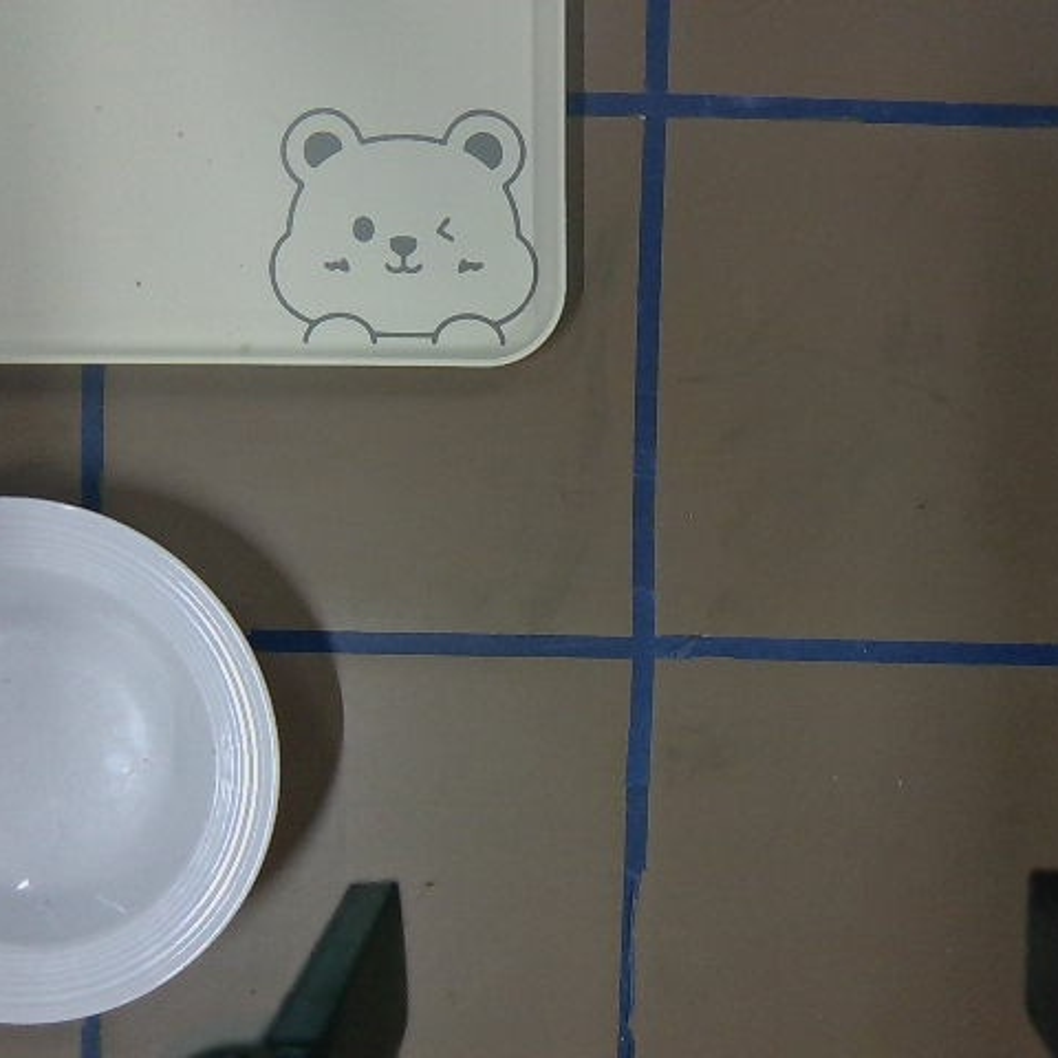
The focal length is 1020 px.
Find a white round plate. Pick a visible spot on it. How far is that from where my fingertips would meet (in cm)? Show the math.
Where the fingertips would meet: pixel (710, 905), depth ≈ 16.0 cm
White round plate: pixel (80, 759), depth ≈ 44.3 cm
Forward = object depth − fingertip depth = 44.3 − 16.0 = 28.3 cm
Right of the fingertips ≈ -25.5 cm
Down from the fingertips ≈ 4.3 cm
Straight-line distance = √(forward² + right² + down²) = √(28.3² + (-25.5)² + 4.3²) = 38.3 cm
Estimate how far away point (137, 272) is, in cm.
44.0
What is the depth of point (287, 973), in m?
0.46
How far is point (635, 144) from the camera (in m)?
0.44
